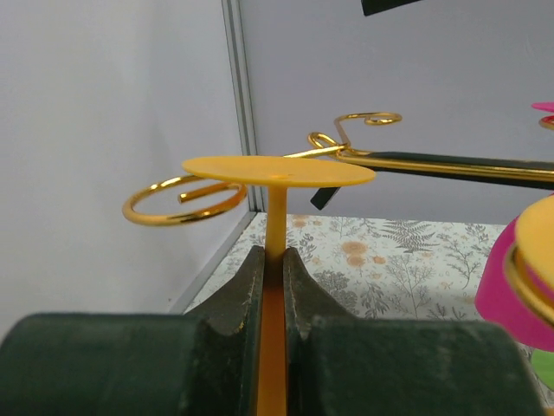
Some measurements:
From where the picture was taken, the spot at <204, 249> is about 62.0 cm away.
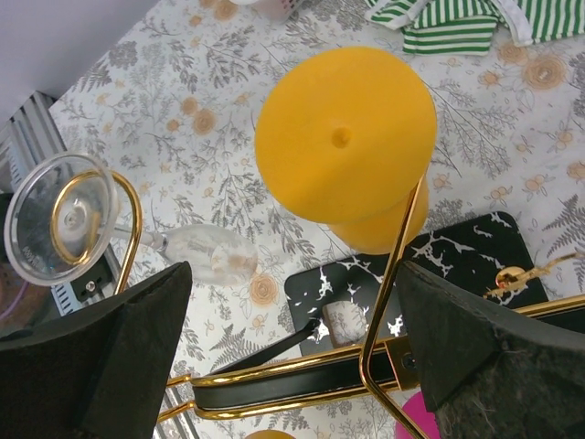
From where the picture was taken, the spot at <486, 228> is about 37.2 cm away.
